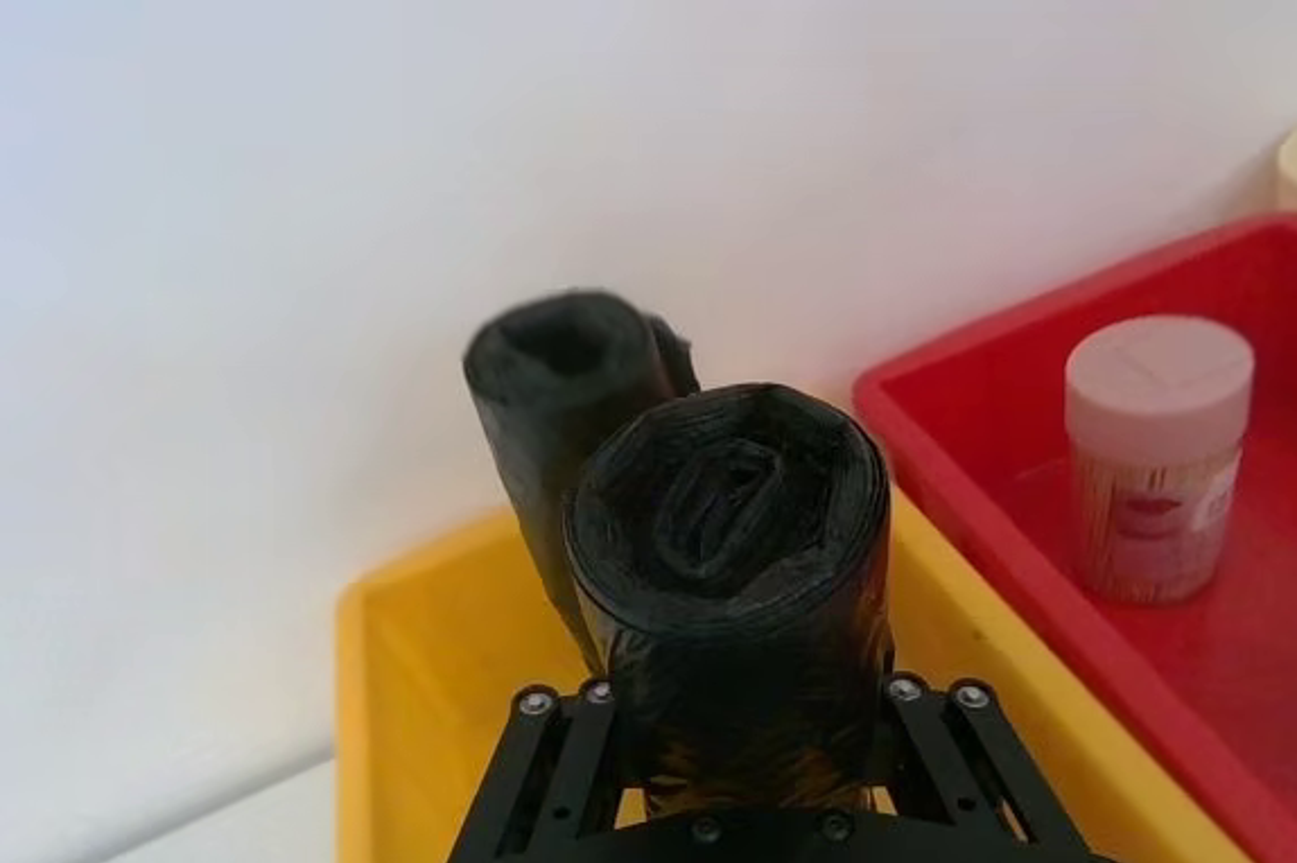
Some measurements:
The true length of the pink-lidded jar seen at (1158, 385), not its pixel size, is 92 millimetres.
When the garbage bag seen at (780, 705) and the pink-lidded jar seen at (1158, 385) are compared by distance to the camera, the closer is the garbage bag.
